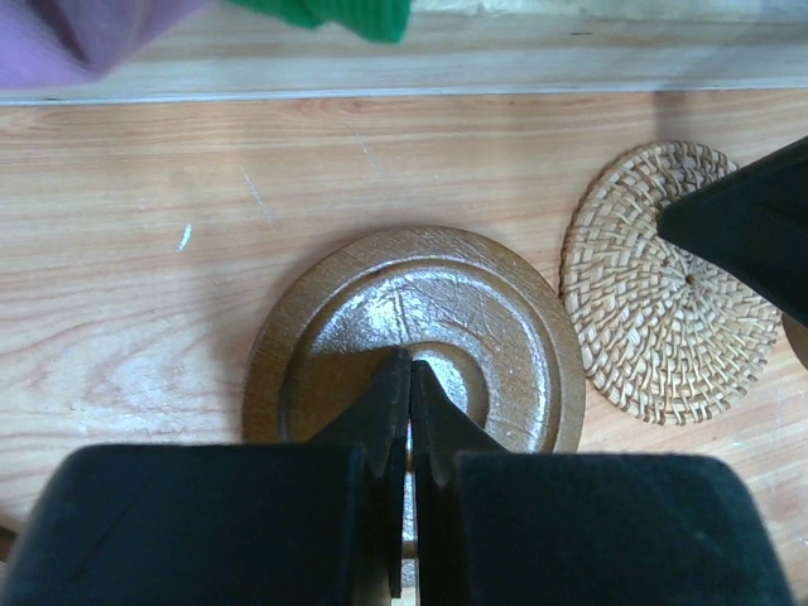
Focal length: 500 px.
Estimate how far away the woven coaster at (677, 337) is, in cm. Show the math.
Real size ≈ 10.5 cm
Edges: (627, 155), (703, 419)
Apparent size = √((703 − 627)² + (419 − 155)²) = 275 px
Distance from the camera = focal length × real size / apparent size = 500 × 10.5 / 275 = 19.1 cm
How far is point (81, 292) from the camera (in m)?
0.127
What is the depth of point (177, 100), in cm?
13.2
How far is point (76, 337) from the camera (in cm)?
12.7
